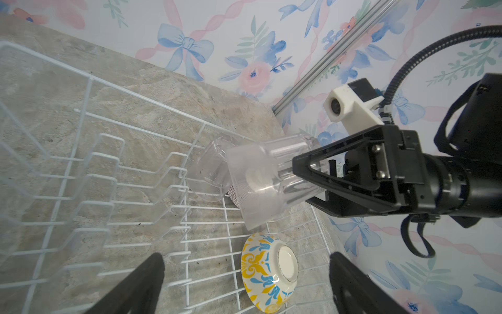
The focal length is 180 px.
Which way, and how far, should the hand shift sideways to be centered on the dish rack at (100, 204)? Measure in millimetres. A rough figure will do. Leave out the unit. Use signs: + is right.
-194
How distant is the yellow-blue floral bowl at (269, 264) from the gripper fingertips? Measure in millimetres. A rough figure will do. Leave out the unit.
222
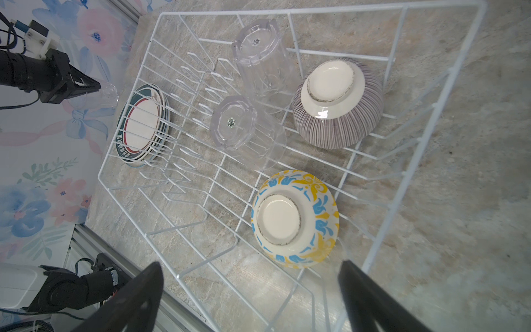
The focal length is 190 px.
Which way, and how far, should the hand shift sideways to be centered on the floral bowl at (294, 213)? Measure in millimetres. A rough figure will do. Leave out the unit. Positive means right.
+49
